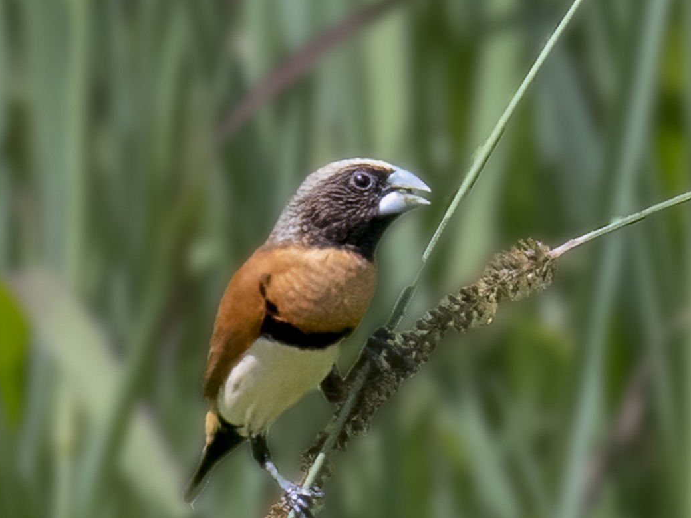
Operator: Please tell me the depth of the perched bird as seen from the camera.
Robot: about 18.4 in
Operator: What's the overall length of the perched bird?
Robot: about 3.9 in
